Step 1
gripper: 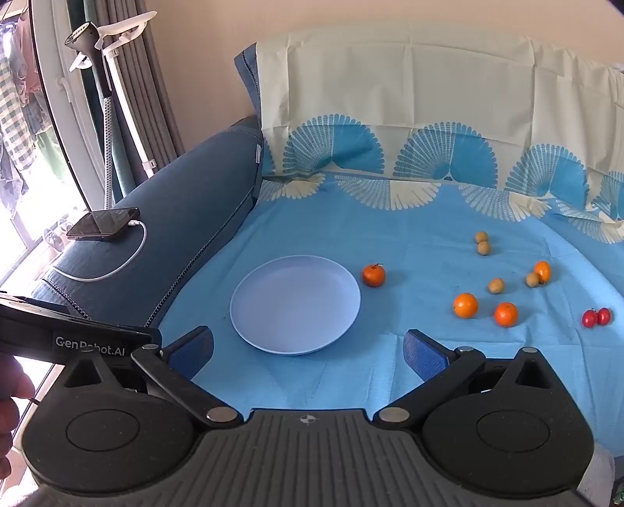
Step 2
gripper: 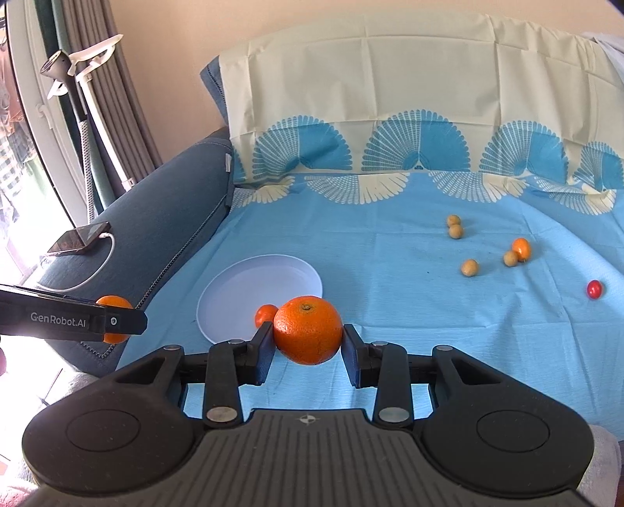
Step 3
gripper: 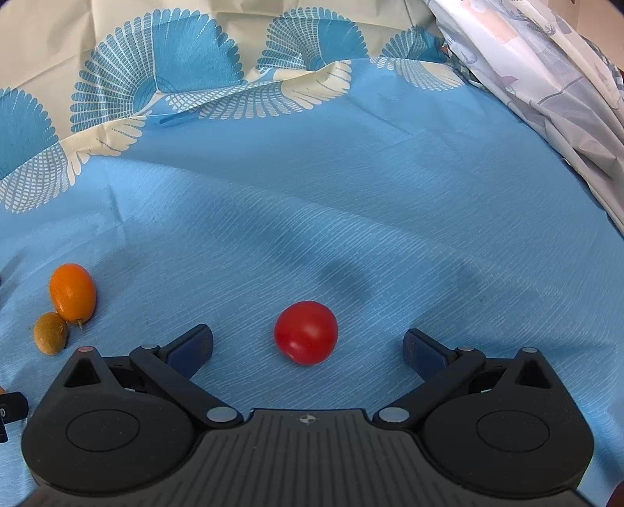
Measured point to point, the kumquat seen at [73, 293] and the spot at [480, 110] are 53.3 centimetres apart.
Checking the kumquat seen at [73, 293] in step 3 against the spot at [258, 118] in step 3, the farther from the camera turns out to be the spot at [258, 118] in step 3.
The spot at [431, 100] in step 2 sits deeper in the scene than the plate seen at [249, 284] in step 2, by 8.5 centimetres.
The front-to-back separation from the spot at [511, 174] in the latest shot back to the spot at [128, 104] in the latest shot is 5.2 centimetres.
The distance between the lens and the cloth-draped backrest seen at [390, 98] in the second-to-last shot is 58.6 centimetres.
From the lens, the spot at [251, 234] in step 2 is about 60.2 centimetres away.
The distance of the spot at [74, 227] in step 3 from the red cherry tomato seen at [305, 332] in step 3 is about 22.2 centimetres.
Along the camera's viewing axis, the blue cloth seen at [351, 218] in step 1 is 60.8 centimetres out.
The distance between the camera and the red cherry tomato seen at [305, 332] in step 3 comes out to 12.8 centimetres.
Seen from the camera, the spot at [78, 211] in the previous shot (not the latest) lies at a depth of 93.1 centimetres.
